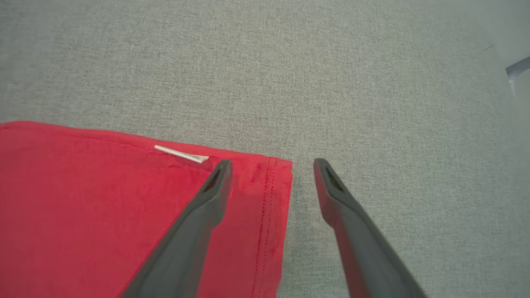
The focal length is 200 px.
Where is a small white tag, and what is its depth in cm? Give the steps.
Position in the image: (197, 158)
Opposite edges: (155, 148), (205, 160)
Size in the image = √((205 - 155)² + (160 - 148)²) = 51 px
Physical size ≈ 3.6 cm
Depth = focal length × physical size / size in the image = 200 × 3.6 / 51 = 14.1 cm
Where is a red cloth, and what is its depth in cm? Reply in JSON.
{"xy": [96, 191], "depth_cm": 13.6}
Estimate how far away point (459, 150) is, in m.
0.198
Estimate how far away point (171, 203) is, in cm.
14.3
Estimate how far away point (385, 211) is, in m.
0.170
